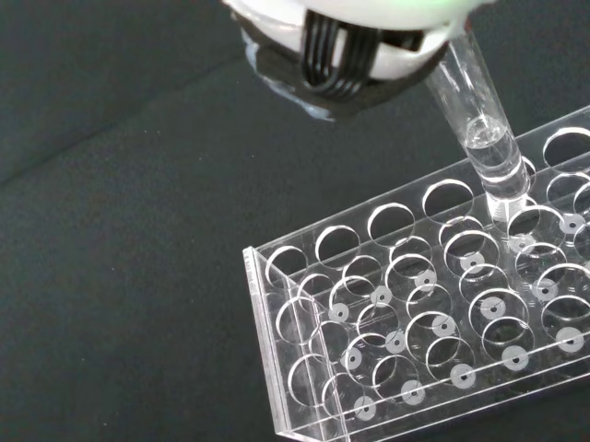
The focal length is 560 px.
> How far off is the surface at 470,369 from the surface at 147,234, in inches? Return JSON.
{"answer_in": 8.6}
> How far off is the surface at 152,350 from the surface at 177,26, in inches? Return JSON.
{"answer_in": 10.5}
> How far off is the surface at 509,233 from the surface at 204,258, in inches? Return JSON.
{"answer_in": 6.9}
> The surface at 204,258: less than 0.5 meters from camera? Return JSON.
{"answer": true}
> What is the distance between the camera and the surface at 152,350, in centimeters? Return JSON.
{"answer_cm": 32.9}
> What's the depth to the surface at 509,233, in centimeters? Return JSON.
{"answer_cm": 27.5}
